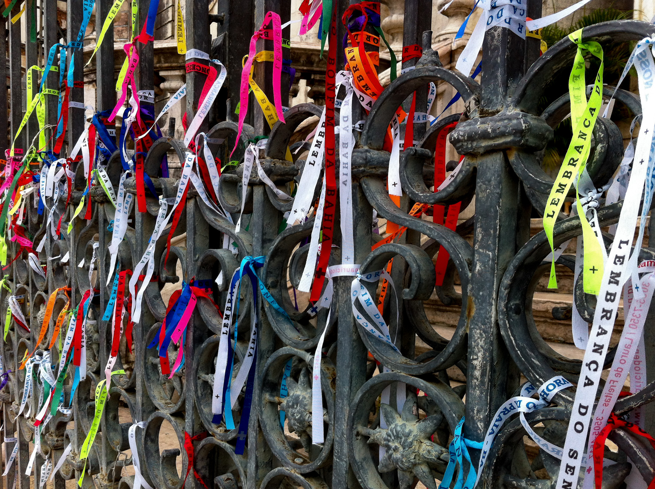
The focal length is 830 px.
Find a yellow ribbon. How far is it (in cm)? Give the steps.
Pixel: (261, 94)
Edge pixels: (255, 56), (287, 159)
Apparent size = sqrt((287 - 255)^2 + (159 - 56)^2) = 108 px
Real size ≈ 11.6 cm
Distance from the camera = focal length * real size / apparent size = 830 * 11.6 / 108 = 89.1 cm
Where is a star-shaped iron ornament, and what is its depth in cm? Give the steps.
Pixel: (300, 408)
Edge pixels: (302, 368), (308, 453)
Apparent size = sqrt((308 - 302)^2 + (453 - 368)^2) = 85 px
Real size ≈ 8.7 cm
Distance from the camera = focal length * real size / apparent size = 830 * 8.7 / 85 = 85.0 cm
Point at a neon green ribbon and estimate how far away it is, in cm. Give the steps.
Pixel: (579, 160)
Edge pixels: (581, 29), (585, 290)
Apparent size = sqrt((585 - 581)^2 + (290 - 29)^2) = 261 px
Real size ≈ 19.5 cm
Distance from the camera = focal length * real size / apparent size = 830 * 19.5 / 261 = 62.0 cm
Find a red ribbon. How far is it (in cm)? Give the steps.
Pixel: (330, 165)
Edge pixels: (314, 301), (335, 10)
Apparent size = sqrt((335 - 314)^2 + (301 - 10)^2) = 292 px
Real size ≈ 27.5 cm
Distance from the camera = focal length * real size / apparent size = 830 * 27.5 / 292 = 78.2 cm
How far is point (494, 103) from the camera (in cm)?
66.8
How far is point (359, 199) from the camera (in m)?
0.781
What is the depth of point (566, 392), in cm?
63.5
